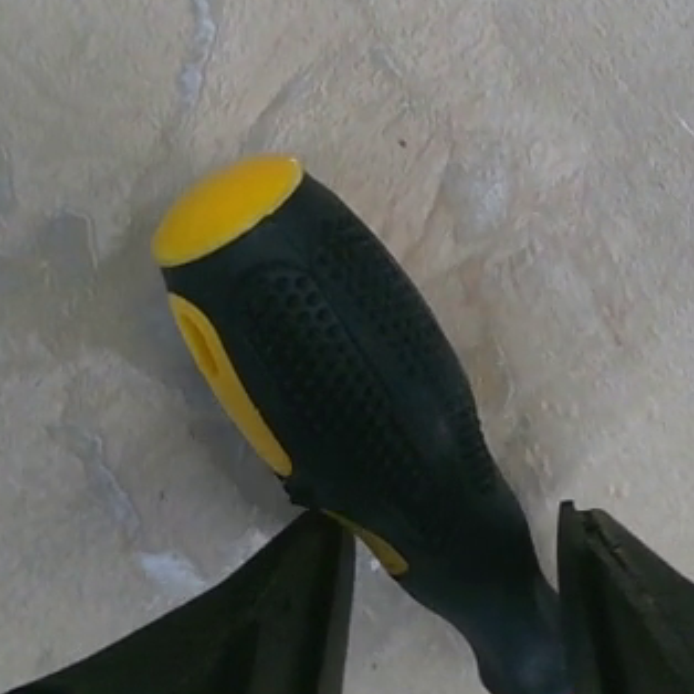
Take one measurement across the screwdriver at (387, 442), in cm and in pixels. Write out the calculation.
Actual span ≈ 2.7 cm
Endpoints: (302, 505), (468, 383)
Span in pixels = √((468 − 302)² + (505 − 383)²) = 206 px
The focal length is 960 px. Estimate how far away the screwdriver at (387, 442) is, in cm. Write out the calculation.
Depth = focal length × actual span / span in pixels = 960 × 2.7 / 206 = 12.6 cm
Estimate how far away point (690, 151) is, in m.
0.144
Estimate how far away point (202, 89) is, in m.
0.129
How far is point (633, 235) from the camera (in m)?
0.147
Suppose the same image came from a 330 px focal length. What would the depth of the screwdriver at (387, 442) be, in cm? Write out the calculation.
Depth = focal length × actual span / span in pixels = 330 × 2.7 / 206 = 4.3 cm
